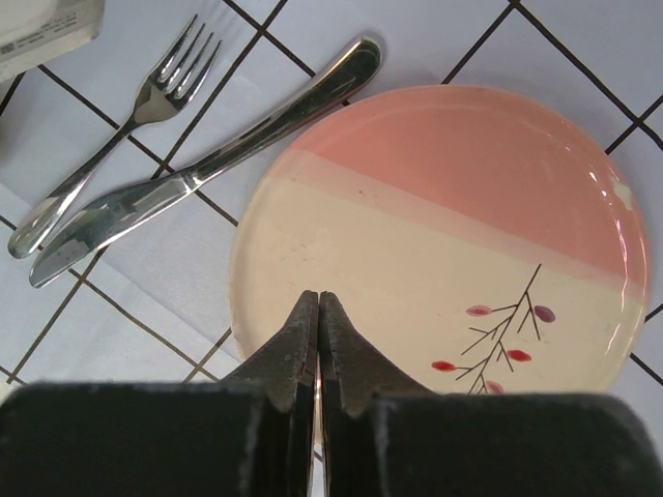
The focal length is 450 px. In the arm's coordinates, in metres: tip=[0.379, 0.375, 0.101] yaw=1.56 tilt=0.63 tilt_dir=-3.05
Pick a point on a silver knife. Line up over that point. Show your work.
Silver knife: at (126, 207)
Spot straight below the gripper: (330, 240)
Error right in the image ≈ -0.108 m
Error up in the image ≈ 0.014 m
Image right, in the arm's axes = (cos(yaw), sin(yaw)) = (cos(1.56), sin(1.56)) = (0.011, 1.000)
Image up, in the arm's axes = (-sin(yaw), cos(yaw)) = (-1.000, 0.011)
Move = error right × image right + error up × image up = -0.108 × (0.011, 1.000) + 0.014 × (-1.000, 0.011) = (-0.015, -0.108) m
New position = tip + move = (0.379, 0.375) + (-0.015, -0.108) = (0.364, 0.267) m
Length of the move = √((-0.015)² + (-0.108)²) = 0.109 m
Lined up to begin with (within 0.02 m)? 0.109 ≥ 0.02, so no
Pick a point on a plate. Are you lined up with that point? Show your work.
Plate: at (443, 206)
Spot straight below the gripper: (330, 240)
Error right in the image ≈ 0.055 m
Error up in the image ≈ 0.018 m
Image right, in the arm's axes = (cos(yaw), sin(yaw)) = (cos(1.56), sin(1.56)) = (0.011, 1.000)
Image up, in the arm's axes = (-sin(yaw), cos(yaw)) = (-1.000, 0.011)
Move = error right × image right + error up × image up = 0.055 × (0.011, 1.000) + 0.018 × (-1.000, 0.011) = (-0.017, 0.055) m
New position = tip + move = (0.379, 0.375) + (-0.017, 0.055) = (0.362, 0.430) m
Length of the move = √((-0.017)² + 0.055²) = 0.058 m
Lined up (within 0.02 m)? 0.058 ≥ 0.02, so no
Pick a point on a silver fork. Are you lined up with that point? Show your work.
Silver fork: at (166, 92)
Spot straight below the gripper: (330, 240)
Error right in the image ≈ -0.083 m
Error up in the image ≈ 0.071 m
Image right, in the arm's axes = (cos(yaw), sin(yaw)) = (cos(1.56), sin(1.56)) = (0.011, 1.000)
Image up, in the arm's axes = (-sin(yaw), cos(yaw)) = (-1.000, 0.011)
Move = error right × image right + error up × image up = -0.083 × (0.011, 1.000) + 0.071 × (-1.000, 0.011) = (-0.072, -0.082) m
New position = tip + move = (0.379, 0.375) + (-0.072, -0.082) = (0.307, 0.293) m
Length of the move = √((-0.072)² + (-0.082)²) = 0.109 m
Lined up (within 0.02 m)? 0.109 ≥ 0.02, so no
